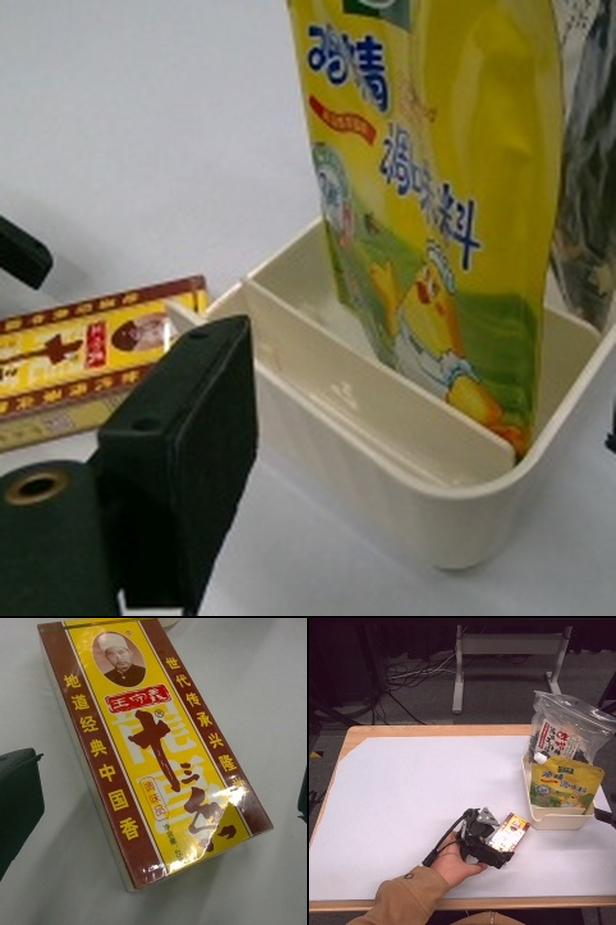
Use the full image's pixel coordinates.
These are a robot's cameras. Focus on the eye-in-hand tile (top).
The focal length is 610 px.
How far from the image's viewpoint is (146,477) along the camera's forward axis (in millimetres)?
70

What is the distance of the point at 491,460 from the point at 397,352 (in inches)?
2.11

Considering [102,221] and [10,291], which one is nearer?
[10,291]

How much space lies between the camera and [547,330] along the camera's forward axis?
0.212 meters

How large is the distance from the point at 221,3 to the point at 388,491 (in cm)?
53.5

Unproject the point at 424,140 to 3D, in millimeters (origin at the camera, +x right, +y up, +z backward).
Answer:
(29, 41, -148)

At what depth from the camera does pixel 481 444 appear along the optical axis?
0.608ft

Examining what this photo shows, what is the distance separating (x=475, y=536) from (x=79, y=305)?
217 mm

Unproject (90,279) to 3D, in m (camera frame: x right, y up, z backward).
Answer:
(-0.118, 0.015, -0.350)

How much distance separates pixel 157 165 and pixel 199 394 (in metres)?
0.363

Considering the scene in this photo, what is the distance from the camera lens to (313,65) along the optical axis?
8.07 inches

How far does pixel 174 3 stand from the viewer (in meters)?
0.583

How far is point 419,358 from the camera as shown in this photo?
20.0cm

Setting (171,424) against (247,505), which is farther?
(247,505)

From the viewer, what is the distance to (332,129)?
21.1cm

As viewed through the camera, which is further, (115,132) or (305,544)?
(115,132)

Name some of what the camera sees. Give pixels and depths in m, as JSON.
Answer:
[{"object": "upright yellow pouch", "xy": [436, 187], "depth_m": 0.149}]

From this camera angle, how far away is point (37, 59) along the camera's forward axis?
0.536 m
